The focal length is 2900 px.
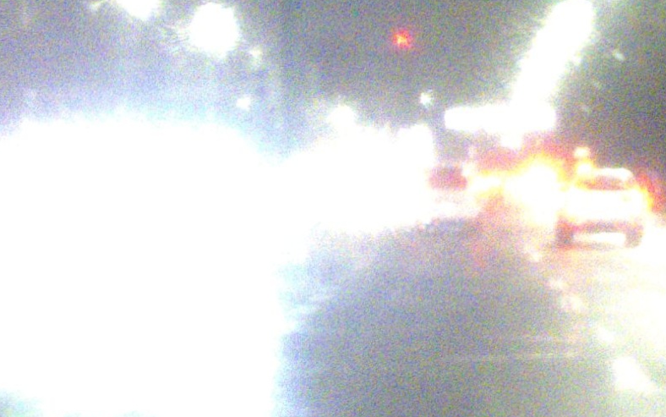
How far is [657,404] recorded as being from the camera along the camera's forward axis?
19131mm

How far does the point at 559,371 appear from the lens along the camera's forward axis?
21954 millimetres

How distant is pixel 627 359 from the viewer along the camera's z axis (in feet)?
76.4

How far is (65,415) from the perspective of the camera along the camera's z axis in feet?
52.6

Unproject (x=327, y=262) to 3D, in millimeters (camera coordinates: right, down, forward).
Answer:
(-77, 779, 42350)

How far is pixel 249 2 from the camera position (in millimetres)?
42423

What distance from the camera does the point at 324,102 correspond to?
139 ft

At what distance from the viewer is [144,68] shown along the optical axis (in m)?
42.2

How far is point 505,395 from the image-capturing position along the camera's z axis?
20.0m

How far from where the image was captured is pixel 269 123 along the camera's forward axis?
42341 millimetres

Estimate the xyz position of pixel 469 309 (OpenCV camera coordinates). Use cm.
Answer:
(199, 145, 4220)
